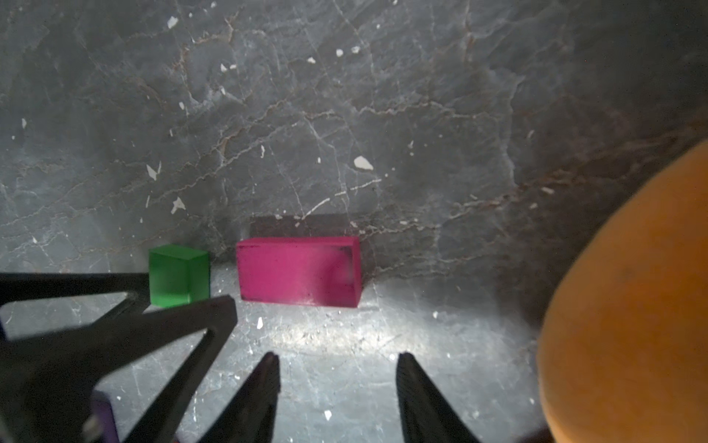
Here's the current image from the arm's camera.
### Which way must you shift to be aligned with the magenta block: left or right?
left

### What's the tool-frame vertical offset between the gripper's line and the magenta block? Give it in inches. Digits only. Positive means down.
-0.7

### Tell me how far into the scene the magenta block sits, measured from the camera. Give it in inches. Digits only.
4.5

